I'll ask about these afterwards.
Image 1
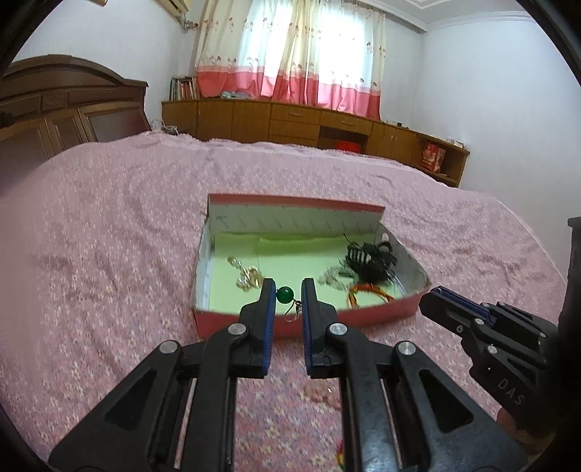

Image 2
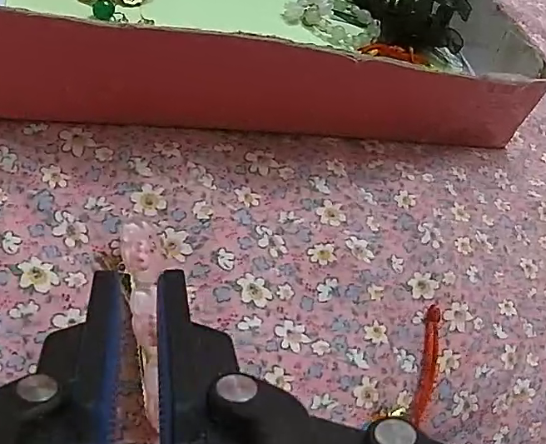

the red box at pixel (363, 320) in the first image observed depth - 21.4 cm.
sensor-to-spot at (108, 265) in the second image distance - 15.2 cm.
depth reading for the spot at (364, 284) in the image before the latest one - 28.7 cm.
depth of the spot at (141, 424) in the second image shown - 13.1 cm.
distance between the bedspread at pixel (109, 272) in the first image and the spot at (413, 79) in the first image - 340.6 cm.
